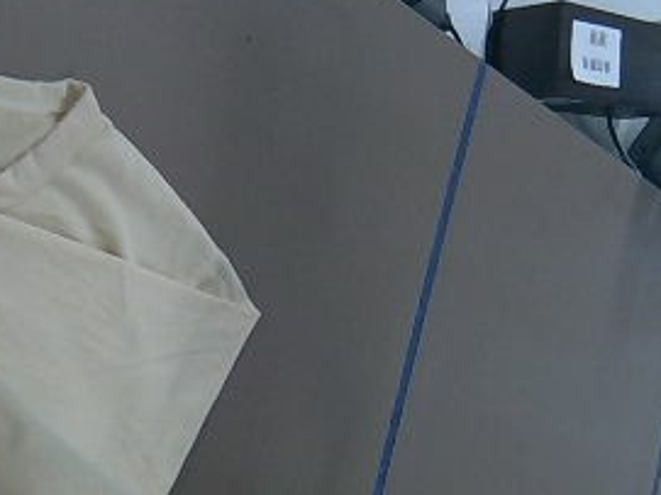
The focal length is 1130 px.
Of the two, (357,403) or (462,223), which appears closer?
(357,403)

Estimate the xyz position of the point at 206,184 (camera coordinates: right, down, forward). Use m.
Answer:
(-0.072, -0.036, 0.661)

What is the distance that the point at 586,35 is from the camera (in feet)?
3.34

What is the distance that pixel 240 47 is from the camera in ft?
2.23

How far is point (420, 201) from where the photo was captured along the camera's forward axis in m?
0.81

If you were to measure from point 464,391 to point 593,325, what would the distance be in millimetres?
184

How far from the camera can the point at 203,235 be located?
656mm

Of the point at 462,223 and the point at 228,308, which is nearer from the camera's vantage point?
the point at 228,308

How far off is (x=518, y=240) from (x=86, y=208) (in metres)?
0.40

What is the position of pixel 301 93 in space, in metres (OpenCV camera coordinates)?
(-0.019, -0.094, 0.717)

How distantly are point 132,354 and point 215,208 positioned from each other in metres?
0.10

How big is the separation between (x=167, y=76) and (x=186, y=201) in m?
0.07

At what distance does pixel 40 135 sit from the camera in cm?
57.8

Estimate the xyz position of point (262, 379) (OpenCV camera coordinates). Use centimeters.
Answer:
(-4.2, 8.1, 69.8)

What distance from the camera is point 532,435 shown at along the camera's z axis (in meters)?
0.92

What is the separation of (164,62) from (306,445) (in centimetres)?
25.8

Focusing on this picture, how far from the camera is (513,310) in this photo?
895 mm

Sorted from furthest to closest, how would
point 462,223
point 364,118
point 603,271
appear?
1. point 603,271
2. point 462,223
3. point 364,118

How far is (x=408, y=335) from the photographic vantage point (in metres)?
0.80

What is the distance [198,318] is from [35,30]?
183mm

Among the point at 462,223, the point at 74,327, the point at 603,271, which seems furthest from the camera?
the point at 603,271

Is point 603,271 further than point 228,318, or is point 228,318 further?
point 603,271

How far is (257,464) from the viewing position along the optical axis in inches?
27.48
